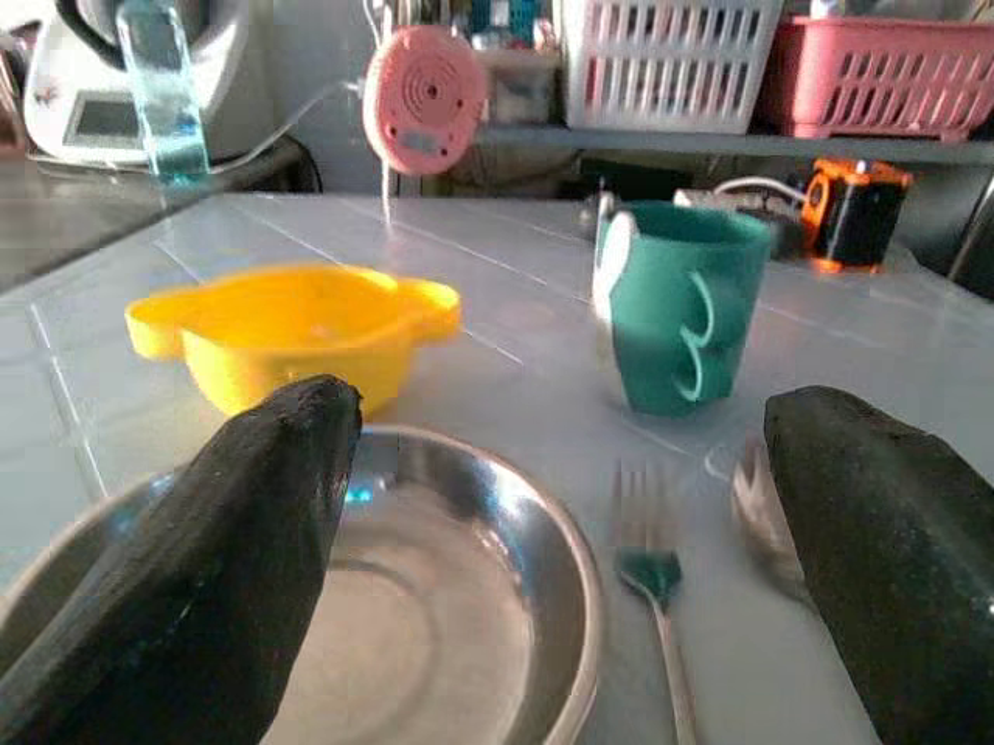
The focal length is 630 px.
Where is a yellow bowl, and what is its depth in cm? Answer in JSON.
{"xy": [250, 332], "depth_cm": 32.0}
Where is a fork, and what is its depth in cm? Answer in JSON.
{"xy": [646, 565], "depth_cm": 22.5}
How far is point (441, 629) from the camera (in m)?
0.197
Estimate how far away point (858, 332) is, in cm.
44.1
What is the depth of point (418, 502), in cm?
23.6
